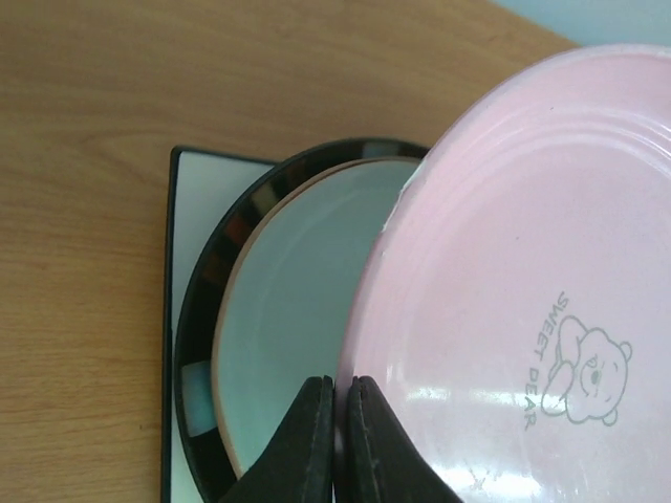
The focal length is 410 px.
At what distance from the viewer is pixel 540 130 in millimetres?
125

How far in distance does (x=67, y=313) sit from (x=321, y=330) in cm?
11.1

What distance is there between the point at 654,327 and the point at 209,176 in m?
0.19

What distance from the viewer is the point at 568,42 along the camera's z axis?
38.7cm

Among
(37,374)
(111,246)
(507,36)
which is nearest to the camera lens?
(37,374)

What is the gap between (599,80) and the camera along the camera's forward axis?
0.401 feet

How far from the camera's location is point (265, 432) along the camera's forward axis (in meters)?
0.16

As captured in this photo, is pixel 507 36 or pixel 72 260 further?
pixel 507 36

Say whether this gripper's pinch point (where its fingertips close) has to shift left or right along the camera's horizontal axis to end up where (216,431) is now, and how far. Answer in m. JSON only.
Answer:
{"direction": "left", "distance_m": 0.046}

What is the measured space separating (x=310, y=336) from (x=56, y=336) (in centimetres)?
10.9

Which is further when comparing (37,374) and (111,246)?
(111,246)

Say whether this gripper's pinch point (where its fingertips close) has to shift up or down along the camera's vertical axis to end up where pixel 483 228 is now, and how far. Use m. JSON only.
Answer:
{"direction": "up", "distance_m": 0.042}

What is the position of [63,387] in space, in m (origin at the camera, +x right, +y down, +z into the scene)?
(-0.113, 0.057, 0.171)

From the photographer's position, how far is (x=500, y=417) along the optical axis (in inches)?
4.85

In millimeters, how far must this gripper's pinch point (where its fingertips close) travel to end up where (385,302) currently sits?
30

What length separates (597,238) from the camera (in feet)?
0.45

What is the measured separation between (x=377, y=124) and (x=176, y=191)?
144 millimetres

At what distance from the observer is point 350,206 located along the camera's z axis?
0.20 metres

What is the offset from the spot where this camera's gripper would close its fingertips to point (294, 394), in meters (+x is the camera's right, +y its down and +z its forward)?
(-0.018, 0.026, 0.082)

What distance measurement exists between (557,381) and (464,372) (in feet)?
0.12

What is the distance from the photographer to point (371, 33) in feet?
0.93

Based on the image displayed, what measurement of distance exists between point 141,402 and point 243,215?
96 millimetres

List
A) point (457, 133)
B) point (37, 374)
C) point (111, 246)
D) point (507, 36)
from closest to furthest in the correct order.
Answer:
point (457, 133)
point (37, 374)
point (111, 246)
point (507, 36)

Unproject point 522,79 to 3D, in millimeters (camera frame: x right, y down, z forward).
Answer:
(52, -48, 111)

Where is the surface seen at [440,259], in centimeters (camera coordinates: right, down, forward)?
(3.1, 0.2, 11.9)

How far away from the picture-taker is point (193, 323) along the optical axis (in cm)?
16.3
